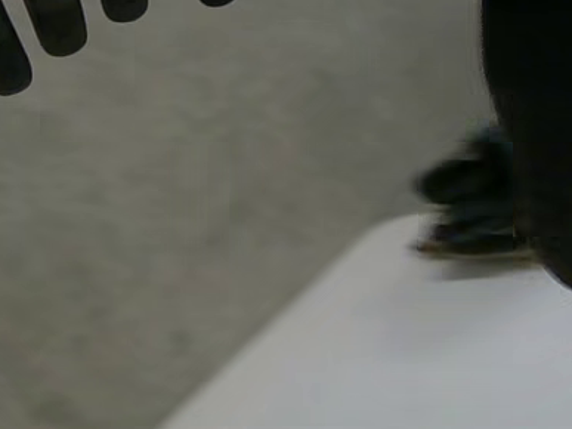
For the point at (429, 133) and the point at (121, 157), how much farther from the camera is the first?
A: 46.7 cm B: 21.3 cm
A: 46.7 cm
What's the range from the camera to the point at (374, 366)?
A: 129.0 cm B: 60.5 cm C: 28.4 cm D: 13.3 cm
B: 60.5 cm
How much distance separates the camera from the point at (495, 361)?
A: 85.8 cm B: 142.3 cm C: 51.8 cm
C: 51.8 cm
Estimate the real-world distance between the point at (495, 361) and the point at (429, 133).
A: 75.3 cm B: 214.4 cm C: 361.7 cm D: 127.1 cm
A: 75.3 cm
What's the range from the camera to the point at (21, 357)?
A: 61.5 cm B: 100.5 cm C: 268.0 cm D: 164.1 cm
A: 61.5 cm
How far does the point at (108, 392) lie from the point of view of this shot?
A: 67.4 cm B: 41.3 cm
A: 67.4 cm
